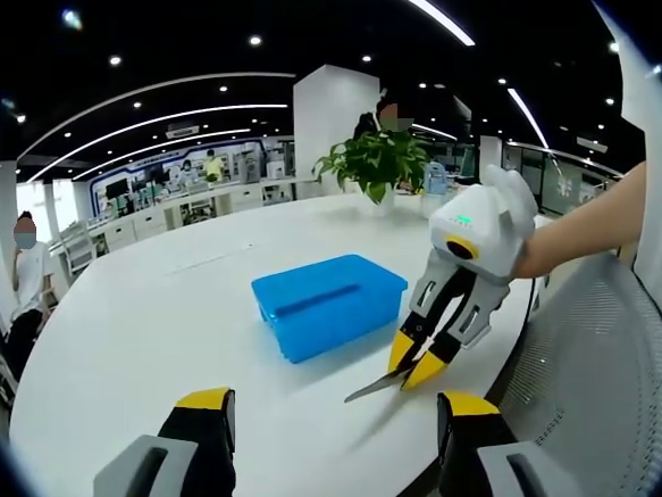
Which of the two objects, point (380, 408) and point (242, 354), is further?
point (242, 354)

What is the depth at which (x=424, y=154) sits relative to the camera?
0.741 metres

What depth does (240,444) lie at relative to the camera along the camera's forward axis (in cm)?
13.6

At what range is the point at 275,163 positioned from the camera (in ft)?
11.281

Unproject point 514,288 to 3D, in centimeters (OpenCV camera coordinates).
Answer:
(33.9, 6.3, 34.2)

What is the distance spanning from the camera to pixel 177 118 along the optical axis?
153.67 inches

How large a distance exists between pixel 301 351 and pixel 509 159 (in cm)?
668.1

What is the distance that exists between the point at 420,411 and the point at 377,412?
0.039 m

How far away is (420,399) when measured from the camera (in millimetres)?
174

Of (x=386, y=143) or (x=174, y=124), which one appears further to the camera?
(x=174, y=124)

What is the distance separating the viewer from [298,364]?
0.745 ft

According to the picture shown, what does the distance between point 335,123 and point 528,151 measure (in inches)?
191.89

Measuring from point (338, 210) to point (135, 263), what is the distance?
769 millimetres

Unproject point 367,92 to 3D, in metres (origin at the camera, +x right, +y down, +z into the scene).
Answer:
(0.491, -2.298, 2.942)

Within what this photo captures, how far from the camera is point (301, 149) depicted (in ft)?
11.443

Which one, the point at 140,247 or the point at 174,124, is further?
the point at 174,124

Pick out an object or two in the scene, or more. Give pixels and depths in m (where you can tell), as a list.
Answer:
- tweezers [378, 384]: 0.194 m
- container [328, 301]
- potted plant [377, 165]: 0.644 m

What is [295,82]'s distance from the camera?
3.202 m
